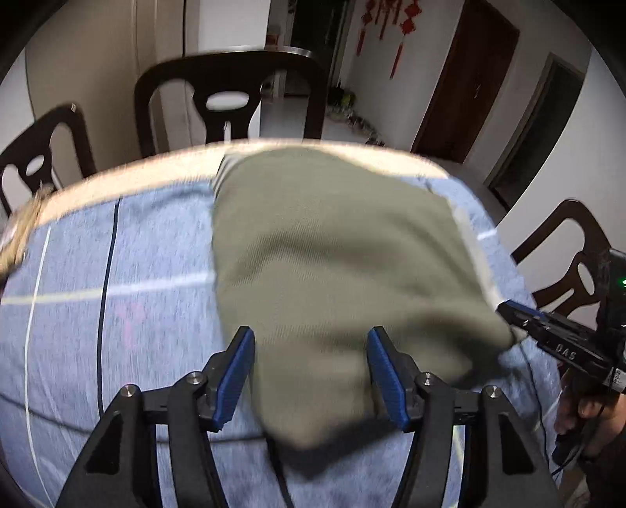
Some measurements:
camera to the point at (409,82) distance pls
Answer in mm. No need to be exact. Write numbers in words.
one thousand five hundred eighty-four millimetres
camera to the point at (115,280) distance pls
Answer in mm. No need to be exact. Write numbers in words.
one hundred ninety-nine millimetres
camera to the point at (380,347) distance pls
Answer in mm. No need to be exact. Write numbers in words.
ninety-seven millimetres
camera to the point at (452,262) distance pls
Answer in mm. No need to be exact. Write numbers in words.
one hundred seventy-nine millimetres
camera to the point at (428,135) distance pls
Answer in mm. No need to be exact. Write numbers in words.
one thousand nine hundred seventeen millimetres
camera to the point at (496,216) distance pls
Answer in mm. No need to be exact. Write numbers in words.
one thousand seven hundred sixty-five millimetres
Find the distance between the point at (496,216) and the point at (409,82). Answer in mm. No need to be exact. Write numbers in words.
one thousand five hundred seventeen millimetres
